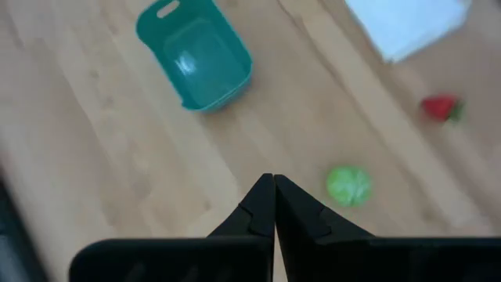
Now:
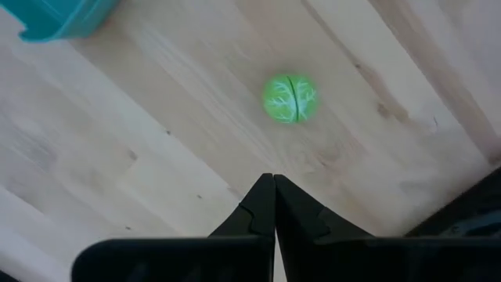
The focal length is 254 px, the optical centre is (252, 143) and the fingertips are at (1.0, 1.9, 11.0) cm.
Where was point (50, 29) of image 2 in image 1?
[193, 105]
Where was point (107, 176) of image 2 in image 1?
[181, 217]
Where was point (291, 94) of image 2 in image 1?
[351, 180]
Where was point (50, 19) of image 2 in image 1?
[192, 100]
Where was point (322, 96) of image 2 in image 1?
[374, 191]
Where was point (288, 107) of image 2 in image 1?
[347, 191]
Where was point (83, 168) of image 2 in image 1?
[165, 206]
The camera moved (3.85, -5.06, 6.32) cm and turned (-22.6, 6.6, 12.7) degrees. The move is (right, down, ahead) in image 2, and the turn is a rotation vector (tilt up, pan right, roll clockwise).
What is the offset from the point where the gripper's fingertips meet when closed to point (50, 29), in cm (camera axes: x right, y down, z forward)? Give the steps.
Same point in image 1: (193, 105)
Lens distortion: small
Corrected for the turn = (193, 105) rotated by (22.6, -6.6, -12.7) degrees = (129, 8)
Shift in x = 129 − 50 = 79 px
Pixels from centre = 129 − 252 = -123 px
Depth = (focal length × move right − pixels from centre × move ahead) ÷ shift = (254 × 3.85 − (-123) × 6.32) ÷ 79 = (977.9 − (-777.36)) ÷ 79 = 1755.26 ÷ 79 = 22.2 cm
Right of the camera ≈ -17.9 cm
Down from the camera ≈ -10.2 cm
Offset = (right, down, depth) − fingertips = (-17.9, -10.2, 22.2) − (1.0, 1.9, 11.0) = (-18.9, -12.1, 11.2) cm
Between the fingers? no
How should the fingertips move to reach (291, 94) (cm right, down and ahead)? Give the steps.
Same point in image 1: (351, 180)
Lens distortion: small
Corrected for the turn = (351, 180) rotated by (22.6, -6.6, -12.7) degrees = (316, 60)
Shift in y = 60 − 94 = -34 px
Pixels from centre = 60 − 143 = -83 px
Depth = (focal length × move down − pixels from centre × move ahead) ÷ shift = (254 × (-5.06) − (-83) × 6.32) ÷ (-34) = (-1285.24 − (-524.56)) ÷ (-34) = -760.68 ÷ (-34) = 22.4 cm
Right of the camera = (x − centre x) × depth ÷ focal length = (291 − 252) × 22.4 ÷ 254 = 3.4 cm
Down from the camera = (y − centre y) × depth ÷ focal length = (94 − 143) × 22.4 ÷ 254 = -4.3 cm
Offset = (right, down, depth) − fingertips = (3.4, -4.3, 22.4) − (1.0, 1.9, 11.0) = (2.4, -6.2, 11.4) cm
Between the fingers? no
